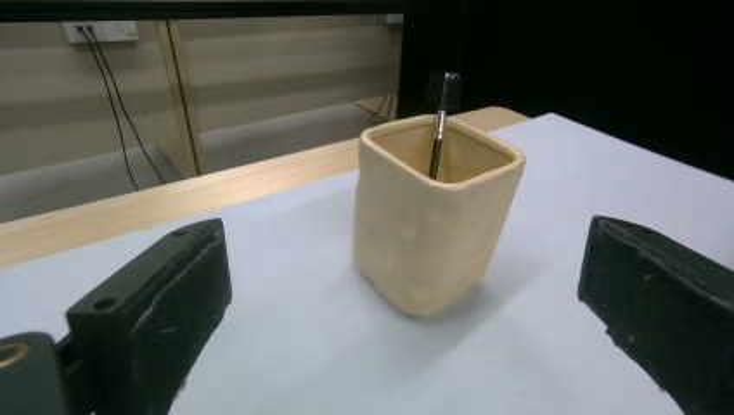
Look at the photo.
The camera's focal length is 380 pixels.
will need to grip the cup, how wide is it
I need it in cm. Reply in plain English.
About 10.0 centimetres.
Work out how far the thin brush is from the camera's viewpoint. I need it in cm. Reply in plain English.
Roughly 25.7 centimetres.
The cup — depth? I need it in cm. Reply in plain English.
Depth: 20.1 centimetres.
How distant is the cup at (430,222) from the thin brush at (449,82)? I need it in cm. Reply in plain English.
Looks like 11.1 centimetres.
